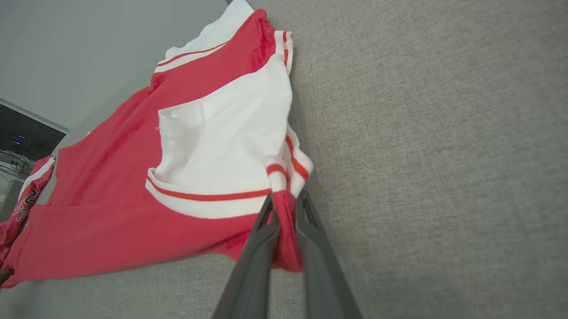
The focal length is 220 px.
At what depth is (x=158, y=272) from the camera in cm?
16.3

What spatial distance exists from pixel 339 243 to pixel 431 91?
0.097 m

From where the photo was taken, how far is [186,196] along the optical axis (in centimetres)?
14.5

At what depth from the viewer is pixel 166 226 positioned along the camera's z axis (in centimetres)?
15.8

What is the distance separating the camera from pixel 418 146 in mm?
111

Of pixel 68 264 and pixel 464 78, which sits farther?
pixel 68 264

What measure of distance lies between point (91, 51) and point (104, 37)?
0.080 meters

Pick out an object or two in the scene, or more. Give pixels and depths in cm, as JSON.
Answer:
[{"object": "red-and-white garment", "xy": [133, 199], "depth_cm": 19.4}]

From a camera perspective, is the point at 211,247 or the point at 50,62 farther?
the point at 50,62

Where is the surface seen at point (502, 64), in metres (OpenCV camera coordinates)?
(0.112, -0.059, 0.107)

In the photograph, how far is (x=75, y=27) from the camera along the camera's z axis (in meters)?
0.586

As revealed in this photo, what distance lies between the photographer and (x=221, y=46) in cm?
21.4

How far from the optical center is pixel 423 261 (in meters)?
0.094

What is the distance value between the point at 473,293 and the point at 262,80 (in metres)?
0.166

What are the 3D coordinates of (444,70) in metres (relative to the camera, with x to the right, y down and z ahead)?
(0.089, -0.060, 0.120)

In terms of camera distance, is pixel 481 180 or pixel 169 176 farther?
pixel 169 176

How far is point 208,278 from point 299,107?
0.425 feet

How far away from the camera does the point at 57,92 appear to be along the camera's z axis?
782mm
